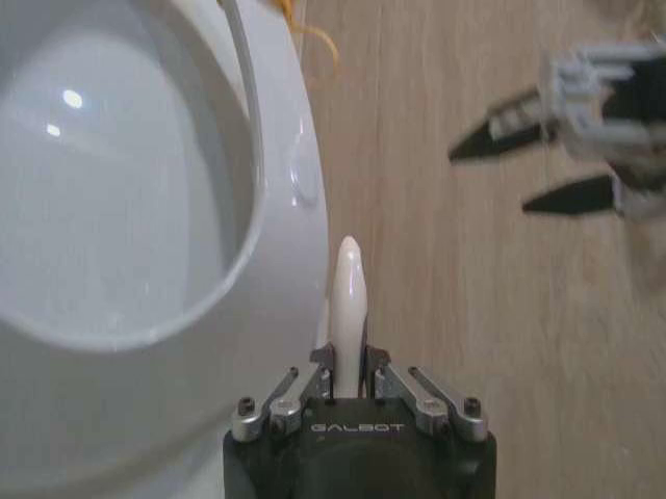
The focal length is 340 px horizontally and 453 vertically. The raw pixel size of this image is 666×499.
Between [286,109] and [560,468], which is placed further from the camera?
[560,468]

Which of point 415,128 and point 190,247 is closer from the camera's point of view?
point 190,247

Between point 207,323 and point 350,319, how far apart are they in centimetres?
11.4

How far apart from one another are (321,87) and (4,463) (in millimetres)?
784

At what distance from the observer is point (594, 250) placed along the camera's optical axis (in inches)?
17.33

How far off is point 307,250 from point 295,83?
5.26 inches

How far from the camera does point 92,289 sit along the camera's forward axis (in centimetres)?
26.0

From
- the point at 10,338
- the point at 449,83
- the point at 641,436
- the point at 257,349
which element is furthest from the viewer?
the point at 449,83

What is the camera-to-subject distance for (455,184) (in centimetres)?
58.0

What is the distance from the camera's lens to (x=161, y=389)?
0.747 feet

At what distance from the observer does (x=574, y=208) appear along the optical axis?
0.255 metres

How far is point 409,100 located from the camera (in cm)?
67.3

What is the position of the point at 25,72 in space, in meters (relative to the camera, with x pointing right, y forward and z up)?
(-0.233, 0.250, 0.100)

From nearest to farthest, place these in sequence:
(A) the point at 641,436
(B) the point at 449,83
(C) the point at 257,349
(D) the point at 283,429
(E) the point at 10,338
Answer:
(D) the point at 283,429 → (E) the point at 10,338 → (C) the point at 257,349 → (A) the point at 641,436 → (B) the point at 449,83

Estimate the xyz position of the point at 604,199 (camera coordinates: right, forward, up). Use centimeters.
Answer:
(19.3, 24.1, 2.8)

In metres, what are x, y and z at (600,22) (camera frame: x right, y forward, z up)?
(0.386, 0.489, 0.251)

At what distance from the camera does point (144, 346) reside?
0.695 ft

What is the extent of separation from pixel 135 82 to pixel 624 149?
0.369 meters

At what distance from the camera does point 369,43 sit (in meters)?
0.769

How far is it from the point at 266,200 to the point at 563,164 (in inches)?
17.59

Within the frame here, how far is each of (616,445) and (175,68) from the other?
59.0cm

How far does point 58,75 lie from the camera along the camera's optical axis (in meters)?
0.267
